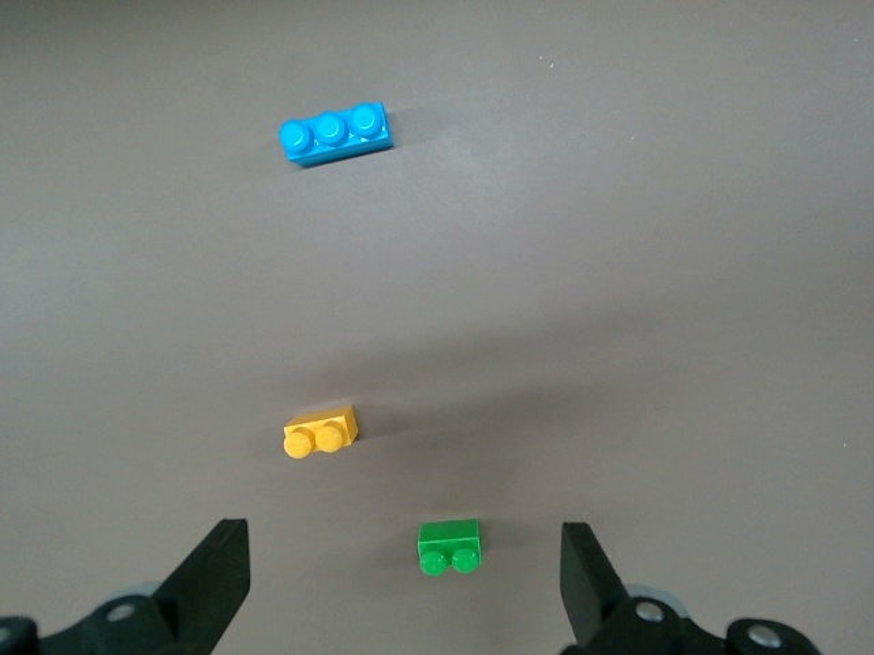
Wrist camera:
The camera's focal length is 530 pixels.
claw alignment to the green two-stud brick at (447,542) = Right by 1.6 centimeters, then down by 18.2 centimeters.
the block at (347,133) up/down from approach axis (gripper frame) = Up by 21.2 centimeters.
the block at (347,133) horizontal side vs hand = Left.
forward distance from the gripper tips along the gripper's pointing direction to the green two-stud brick at (447,542) = 35.6 centimeters.
